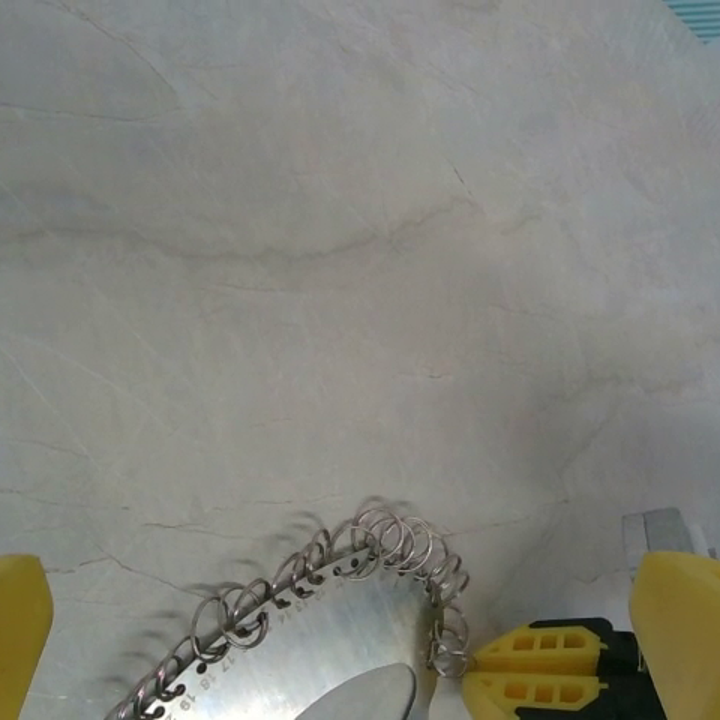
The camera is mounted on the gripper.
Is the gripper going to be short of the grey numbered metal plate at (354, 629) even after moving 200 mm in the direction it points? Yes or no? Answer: No
